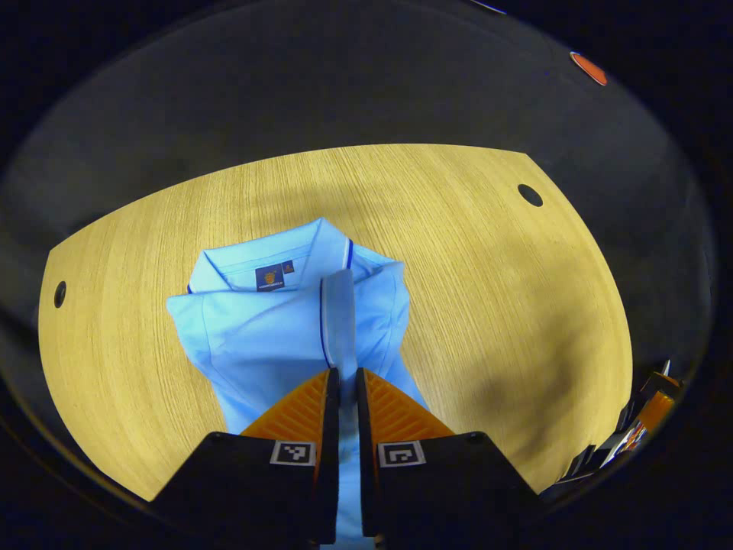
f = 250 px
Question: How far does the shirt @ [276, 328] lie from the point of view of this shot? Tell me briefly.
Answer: 184 millimeters or so.

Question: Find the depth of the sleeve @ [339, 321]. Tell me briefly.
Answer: I'd say 168 millimeters.

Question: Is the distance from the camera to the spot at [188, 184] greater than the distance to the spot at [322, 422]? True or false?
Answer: True

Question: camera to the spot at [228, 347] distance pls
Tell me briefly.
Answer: Roughly 175 millimeters from the viewpoint.

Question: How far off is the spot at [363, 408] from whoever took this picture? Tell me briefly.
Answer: I'd estimate 110 millimeters.

